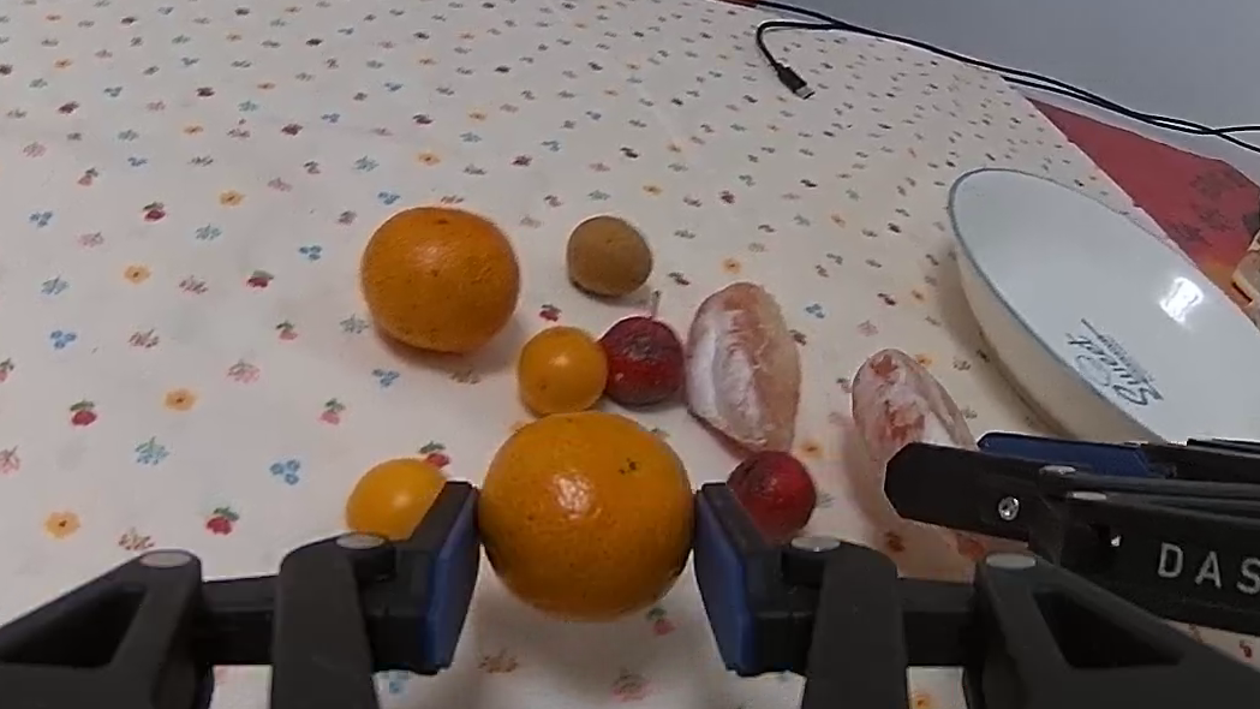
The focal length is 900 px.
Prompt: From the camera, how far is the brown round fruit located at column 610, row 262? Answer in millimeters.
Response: 282mm.

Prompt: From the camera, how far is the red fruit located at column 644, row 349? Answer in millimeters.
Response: 248mm.

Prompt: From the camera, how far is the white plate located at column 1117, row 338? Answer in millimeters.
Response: 372mm.

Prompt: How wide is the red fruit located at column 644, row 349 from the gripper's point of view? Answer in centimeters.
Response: 2.2cm.

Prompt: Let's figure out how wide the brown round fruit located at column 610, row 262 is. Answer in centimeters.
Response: 2.7cm.

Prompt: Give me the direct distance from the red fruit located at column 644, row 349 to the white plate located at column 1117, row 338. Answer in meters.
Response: 0.265m.

